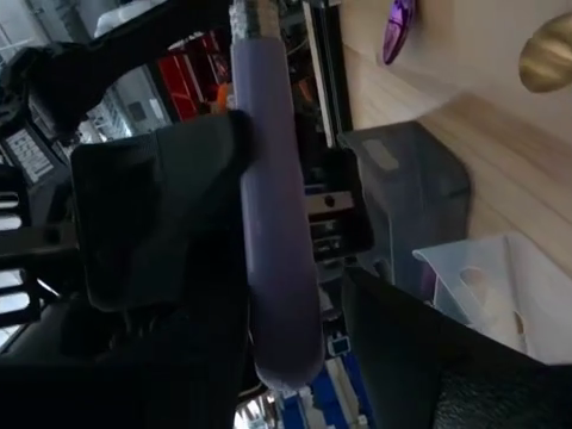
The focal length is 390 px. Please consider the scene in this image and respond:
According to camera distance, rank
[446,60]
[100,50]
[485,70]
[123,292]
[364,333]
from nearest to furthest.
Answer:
[364,333]
[123,292]
[485,70]
[446,60]
[100,50]

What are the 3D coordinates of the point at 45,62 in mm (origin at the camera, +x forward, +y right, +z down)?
(416, -267, -169)

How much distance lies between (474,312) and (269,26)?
0.766 feet

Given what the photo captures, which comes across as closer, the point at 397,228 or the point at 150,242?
the point at 150,242

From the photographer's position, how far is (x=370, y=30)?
0.464 meters

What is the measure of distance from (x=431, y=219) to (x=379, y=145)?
0.292ft

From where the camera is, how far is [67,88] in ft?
1.447

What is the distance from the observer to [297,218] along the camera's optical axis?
0.095 meters

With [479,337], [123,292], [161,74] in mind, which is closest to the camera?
[479,337]

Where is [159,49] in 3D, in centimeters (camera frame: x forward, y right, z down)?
(51.1, -17.1, -22.2)

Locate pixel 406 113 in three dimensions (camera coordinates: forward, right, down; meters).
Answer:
(0.441, 0.136, -0.113)

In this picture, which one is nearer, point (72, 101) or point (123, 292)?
point (123, 292)

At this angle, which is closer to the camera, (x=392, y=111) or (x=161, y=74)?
(x=392, y=111)

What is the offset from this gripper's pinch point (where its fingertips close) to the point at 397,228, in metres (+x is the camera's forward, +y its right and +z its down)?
(0.253, 0.098, -0.007)

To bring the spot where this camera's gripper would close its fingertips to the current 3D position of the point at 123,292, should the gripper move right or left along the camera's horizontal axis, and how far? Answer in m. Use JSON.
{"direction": "left", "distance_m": 0.059}

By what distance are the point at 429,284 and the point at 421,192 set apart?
0.136 m

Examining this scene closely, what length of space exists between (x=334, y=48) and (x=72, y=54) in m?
0.354

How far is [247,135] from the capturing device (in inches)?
3.77

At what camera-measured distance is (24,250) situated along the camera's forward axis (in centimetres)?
12.5

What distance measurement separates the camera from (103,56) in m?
0.464

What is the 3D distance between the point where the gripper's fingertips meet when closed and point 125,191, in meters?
0.069

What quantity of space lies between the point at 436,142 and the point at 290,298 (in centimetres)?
34.0

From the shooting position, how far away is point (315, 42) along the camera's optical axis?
2.197ft

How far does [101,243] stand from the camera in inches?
4.91

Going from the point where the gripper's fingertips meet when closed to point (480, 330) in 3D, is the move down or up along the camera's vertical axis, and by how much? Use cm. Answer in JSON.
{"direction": "down", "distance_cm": 5.4}

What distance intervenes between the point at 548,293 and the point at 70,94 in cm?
52.2

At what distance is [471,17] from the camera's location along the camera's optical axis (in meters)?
0.286
